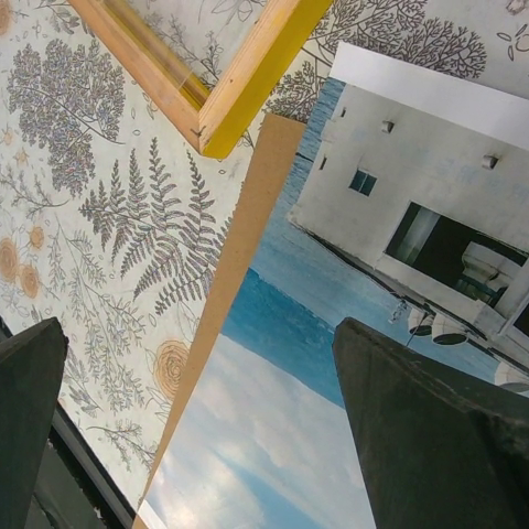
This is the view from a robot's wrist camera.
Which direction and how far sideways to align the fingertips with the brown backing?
Right: 0.038 metres.
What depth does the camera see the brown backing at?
0.219 metres.
